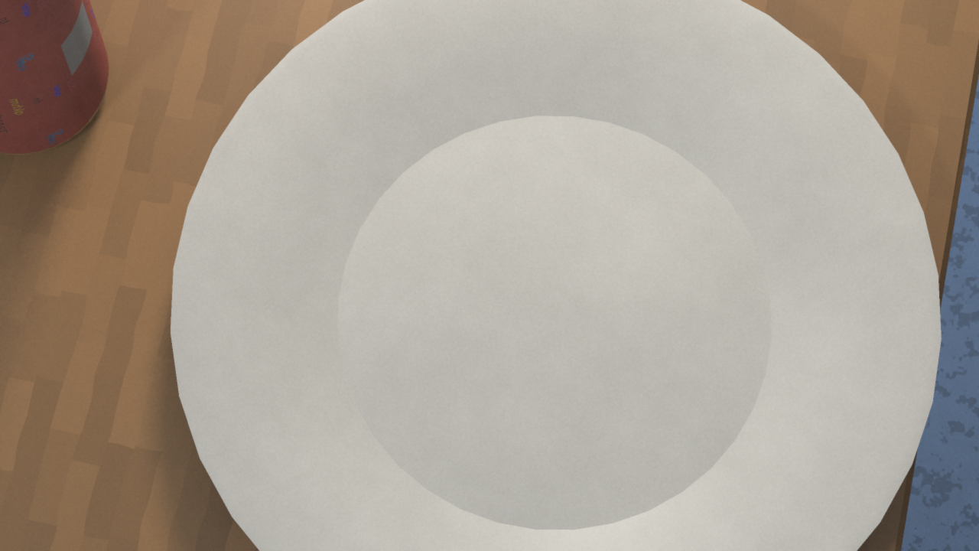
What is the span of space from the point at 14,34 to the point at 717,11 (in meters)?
0.22

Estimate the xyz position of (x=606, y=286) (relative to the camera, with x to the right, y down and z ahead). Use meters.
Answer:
(0.035, 0.003, 0.799)

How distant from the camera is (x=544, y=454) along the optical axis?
783 millimetres

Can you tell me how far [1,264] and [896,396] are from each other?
0.27 metres

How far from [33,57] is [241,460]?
0.13 meters

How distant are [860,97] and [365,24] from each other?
154 millimetres

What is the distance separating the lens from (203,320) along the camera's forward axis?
782mm

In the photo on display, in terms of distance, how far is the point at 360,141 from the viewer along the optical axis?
808 millimetres

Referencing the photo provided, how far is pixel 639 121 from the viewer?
0.81 meters

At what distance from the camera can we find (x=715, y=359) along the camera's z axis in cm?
79.2

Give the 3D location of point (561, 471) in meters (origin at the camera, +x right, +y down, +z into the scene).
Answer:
(0.021, 0.057, 0.781)

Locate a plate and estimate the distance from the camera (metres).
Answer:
[555, 287], 0.799 metres

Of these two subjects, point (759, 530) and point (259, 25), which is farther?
point (259, 25)

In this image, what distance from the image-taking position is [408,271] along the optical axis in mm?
800

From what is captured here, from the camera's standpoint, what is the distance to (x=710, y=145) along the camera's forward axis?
81.1 centimetres

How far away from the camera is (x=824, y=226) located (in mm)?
798
